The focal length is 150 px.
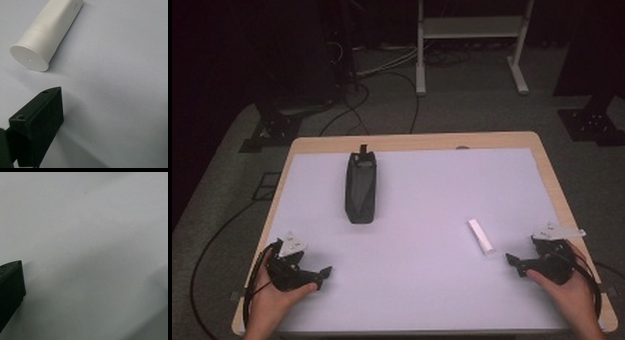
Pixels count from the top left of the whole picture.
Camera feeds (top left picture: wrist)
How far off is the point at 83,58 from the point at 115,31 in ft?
0.135

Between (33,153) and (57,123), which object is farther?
(57,123)

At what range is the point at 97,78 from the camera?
0.116m

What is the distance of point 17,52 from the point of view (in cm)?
11.2

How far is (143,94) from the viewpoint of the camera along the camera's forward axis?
10.4 centimetres

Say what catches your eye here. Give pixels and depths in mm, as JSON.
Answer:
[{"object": "white tube", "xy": [47, 33], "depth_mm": 115}]

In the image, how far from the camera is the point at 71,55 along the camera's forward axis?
0.425 ft

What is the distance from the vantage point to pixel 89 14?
0.499 ft

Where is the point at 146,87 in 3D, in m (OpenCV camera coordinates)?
(0.046, 0.003, 0.106)

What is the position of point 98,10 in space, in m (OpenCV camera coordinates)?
(0.015, -0.074, 0.153)

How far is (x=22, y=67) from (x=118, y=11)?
104mm

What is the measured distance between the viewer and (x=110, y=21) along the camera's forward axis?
0.472 feet

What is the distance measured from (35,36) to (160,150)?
0.111 m

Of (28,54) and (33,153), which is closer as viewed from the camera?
(33,153)

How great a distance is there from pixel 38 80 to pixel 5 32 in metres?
0.066

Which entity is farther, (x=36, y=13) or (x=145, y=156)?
(x=36, y=13)

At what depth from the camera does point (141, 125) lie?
94 mm

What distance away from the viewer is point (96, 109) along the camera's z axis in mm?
104
